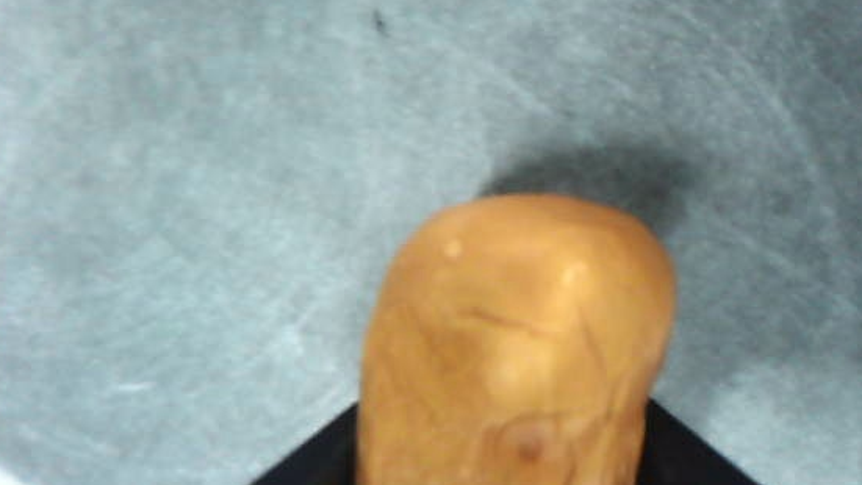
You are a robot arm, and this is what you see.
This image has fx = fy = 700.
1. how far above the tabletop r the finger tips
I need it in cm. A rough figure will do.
I'd estimate 2 cm.
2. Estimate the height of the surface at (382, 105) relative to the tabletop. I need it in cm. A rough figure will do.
It's 0 cm up.
